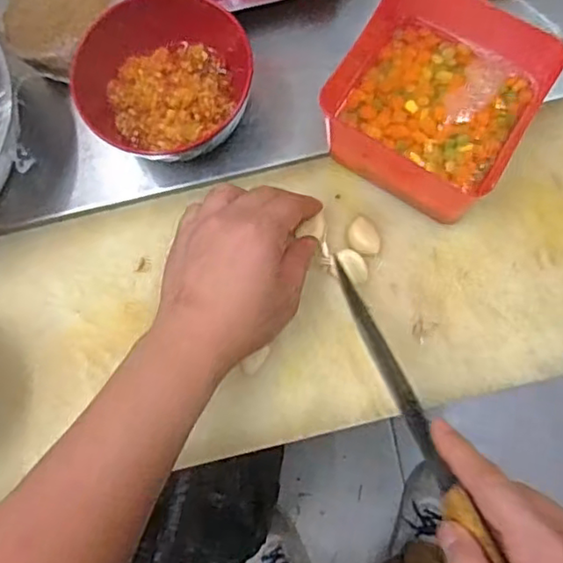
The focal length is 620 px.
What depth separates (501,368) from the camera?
0.433 metres

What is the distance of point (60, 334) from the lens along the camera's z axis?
47.2 cm

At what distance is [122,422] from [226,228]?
0.124 metres

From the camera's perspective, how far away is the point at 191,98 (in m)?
0.449

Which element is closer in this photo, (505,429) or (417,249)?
(417,249)

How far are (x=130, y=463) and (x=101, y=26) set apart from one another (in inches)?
11.62

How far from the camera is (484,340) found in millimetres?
440

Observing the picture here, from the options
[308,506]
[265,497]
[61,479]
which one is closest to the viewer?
[61,479]

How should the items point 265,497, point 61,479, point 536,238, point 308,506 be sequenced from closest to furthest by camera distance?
point 61,479
point 536,238
point 265,497
point 308,506

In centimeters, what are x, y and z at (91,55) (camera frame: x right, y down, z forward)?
(-13.4, -16.1, 44.0)

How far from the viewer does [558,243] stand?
17.55 inches

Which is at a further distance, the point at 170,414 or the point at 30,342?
the point at 30,342

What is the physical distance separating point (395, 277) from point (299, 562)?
35.09 inches

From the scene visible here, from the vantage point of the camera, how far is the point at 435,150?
0.426 metres

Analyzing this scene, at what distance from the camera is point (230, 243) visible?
1.233 feet

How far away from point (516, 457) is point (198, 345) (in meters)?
1.118

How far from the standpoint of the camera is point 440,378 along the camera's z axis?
17.29 inches

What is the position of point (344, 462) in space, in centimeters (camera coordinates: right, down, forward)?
(13.2, 36.6, 129.2)

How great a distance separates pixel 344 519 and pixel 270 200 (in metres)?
1.013

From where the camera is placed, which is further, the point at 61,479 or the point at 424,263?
the point at 424,263

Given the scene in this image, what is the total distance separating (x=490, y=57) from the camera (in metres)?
0.429

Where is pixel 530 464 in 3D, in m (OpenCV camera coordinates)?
(0.515, 0.374, 1.278)
